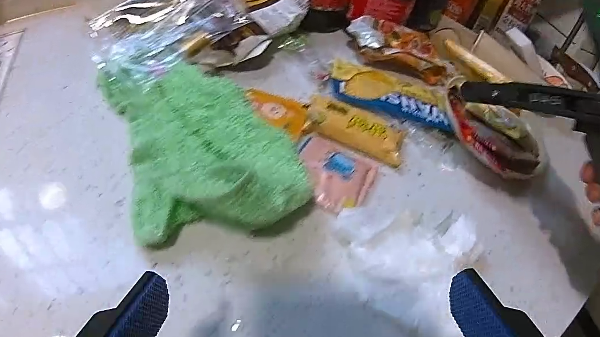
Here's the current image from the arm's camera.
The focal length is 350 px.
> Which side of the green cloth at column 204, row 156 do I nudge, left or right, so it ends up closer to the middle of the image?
left
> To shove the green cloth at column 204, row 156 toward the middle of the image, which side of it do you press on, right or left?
left
